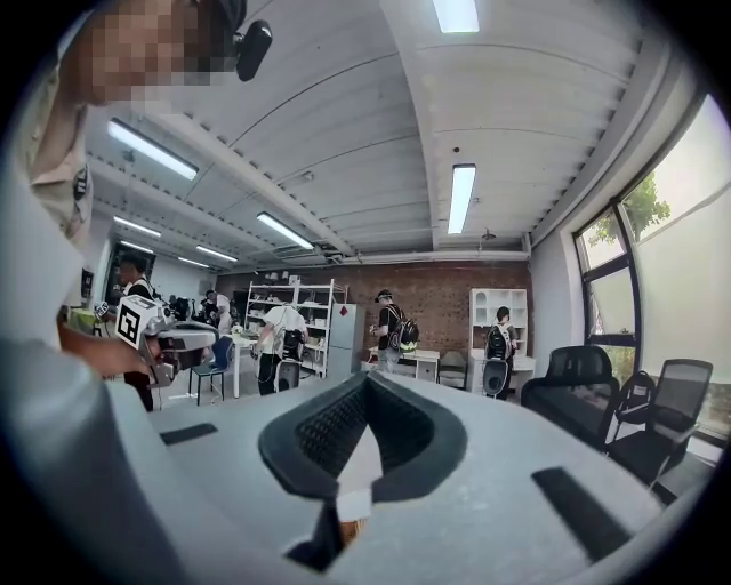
Range to the surface at <327, 335>? Give it in m. Number only.
Answer:
3.33
Give me the range from the camera to the surface at <440, 241>. Give it in m. Number only.
Answer:
3.31
Which is farther away in this picture, the surface at <505, 318> or the surface at <267, 239>?
Answer:
surface at <267, 239>
does the surface at <499, 194> exceed 0.87 m in distance from the camera
(yes/no)
Answer:
Yes
I'd like the distance from the camera to the surface at <237, 266>. Give it in m. Number only.
Answer:
5.34
At what distance from the camera does the surface at <450, 169> appear? Give it in m. Number only.
Answer:
1.57
